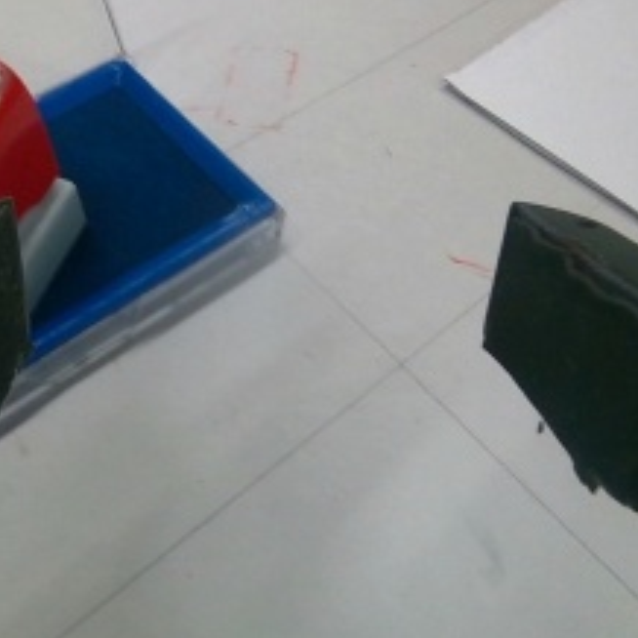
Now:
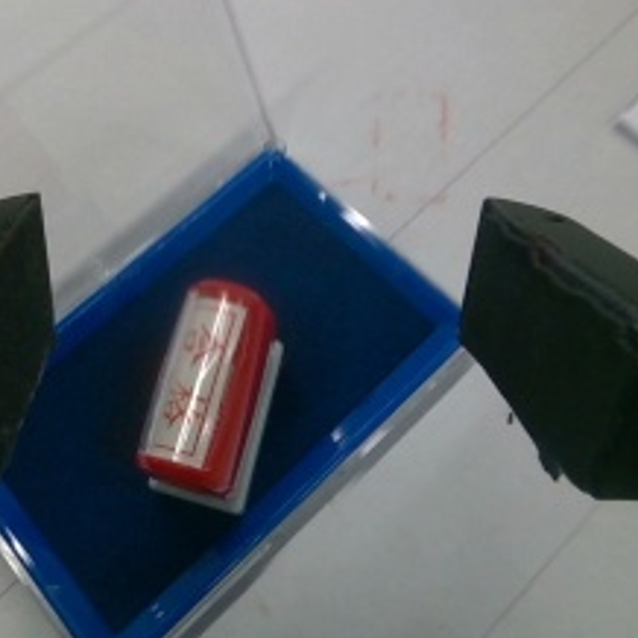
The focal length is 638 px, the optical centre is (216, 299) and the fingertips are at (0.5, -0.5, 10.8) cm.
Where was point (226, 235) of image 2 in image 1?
[62, 121]
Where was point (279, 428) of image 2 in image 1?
[70, 272]
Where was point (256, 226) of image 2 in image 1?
[92, 118]
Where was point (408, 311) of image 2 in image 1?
[215, 190]
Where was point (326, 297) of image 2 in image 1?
[141, 174]
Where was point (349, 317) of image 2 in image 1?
[159, 191]
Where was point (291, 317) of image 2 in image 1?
[104, 188]
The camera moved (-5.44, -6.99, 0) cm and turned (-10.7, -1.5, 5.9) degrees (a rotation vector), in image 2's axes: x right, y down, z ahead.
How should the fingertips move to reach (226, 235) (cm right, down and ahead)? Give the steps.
Match in image 1: (62, 121)
Lens distortion: small
With the camera's turn undone = (62, 121) rotated by (10.7, 1.5, -5.9) degrees = (44, 3)
Parallax in y = 3 - 235 = -232 px
Pixels from centre = 3 - 299 = -296 px
Depth = (focal length * move down - pixels from centre * move ahead) / parallax = (638 * (-6.99) - (-296) * 0) / (-232) = (-4459.62 - 0) / (-232) = -4459.62 / (-232) = 19.2 cm
Right of the camera = (x - centre x) * depth / focal length = (226 - 216) * 19.2 / 638 = 0.3 cm
Down from the camera = (y - centre y) * depth / focal length = (235 - 299) * 19.2 / 638 = -1.9 cm
Offset = (right, down, depth) - fingertips = (0.3, -1.9, 19.2) - (0.5, -0.5, 10.8) = (-0.2, -1.4, 8.4) cm
Between the fingers? no
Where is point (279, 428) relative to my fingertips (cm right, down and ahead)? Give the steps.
Match in image 1: (70, 272)
Lens distortion: small
With the camera's turn undone = (70, 272) rotated by (10.7, 1.5, -5.9) degrees = (76, 166)
Parallax in y = 166 - 428 = -262 px
Pixels from centre = 166 - 299 = -133 px
Depth = (focal length * move down - pixels from centre * move ahead) / parallax = (638 * (-6.99) - (-133) * 0) / (-262) = (-4459.62 - 0) / (-262) = -4459.62 / (-262) = 17.0 cm
Right of the camera = (x - centre x) * depth / focal length = (279 - 216) * 17.0 / 638 = 1.7 cm
Down from the camera = (y - centre y) * depth / focal length = (428 - 299) * 17.0 / 638 = 3.4 cm
Offset = (right, down, depth) - fingertips = (1.7, 3.4, 17.0) - (0.5, -0.5, 10.8) = (1.2, 3.9, 6.2) cm
Between the fingers? no
